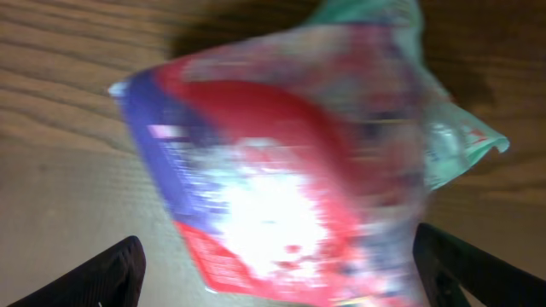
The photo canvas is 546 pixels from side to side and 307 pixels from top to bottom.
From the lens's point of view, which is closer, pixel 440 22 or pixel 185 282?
pixel 440 22

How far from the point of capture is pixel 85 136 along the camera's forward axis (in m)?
0.176

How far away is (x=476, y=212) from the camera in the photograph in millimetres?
196

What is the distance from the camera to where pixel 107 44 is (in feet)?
0.513

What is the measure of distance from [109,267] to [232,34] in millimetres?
128

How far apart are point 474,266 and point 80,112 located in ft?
0.669

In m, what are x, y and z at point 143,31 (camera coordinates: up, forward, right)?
(0.068, 0.154, -0.071)

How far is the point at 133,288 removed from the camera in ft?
0.291

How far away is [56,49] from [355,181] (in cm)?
17.8

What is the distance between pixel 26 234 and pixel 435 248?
26.1cm

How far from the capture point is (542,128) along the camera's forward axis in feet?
0.573

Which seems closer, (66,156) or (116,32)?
(116,32)

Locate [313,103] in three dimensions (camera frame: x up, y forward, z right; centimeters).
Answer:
(1.8, 10.1, 1.6)

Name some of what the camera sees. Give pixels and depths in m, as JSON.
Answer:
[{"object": "bag", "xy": [290, 162], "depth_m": 0.100}]

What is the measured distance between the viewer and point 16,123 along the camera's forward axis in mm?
173

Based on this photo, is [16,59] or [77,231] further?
[77,231]

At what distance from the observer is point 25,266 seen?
0.698ft

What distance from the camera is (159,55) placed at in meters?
0.159
